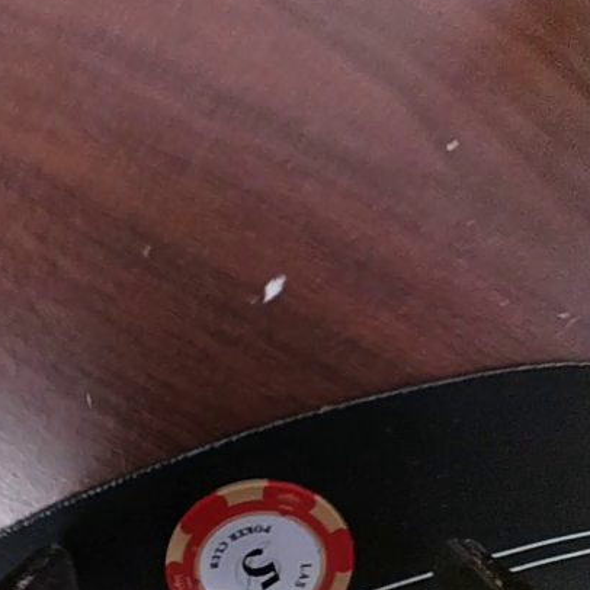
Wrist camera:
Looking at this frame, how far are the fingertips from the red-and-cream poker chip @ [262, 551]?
It measures 0.2 inches.
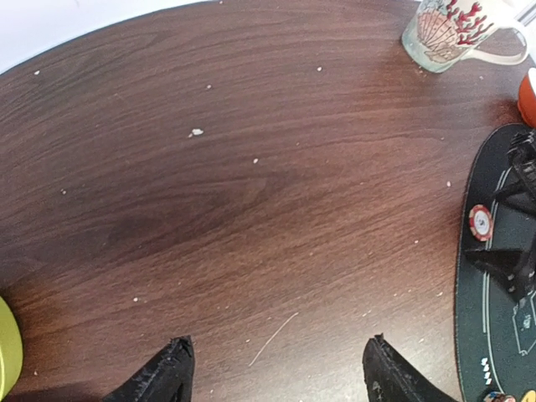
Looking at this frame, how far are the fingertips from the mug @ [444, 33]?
It measures 13.2 inches.
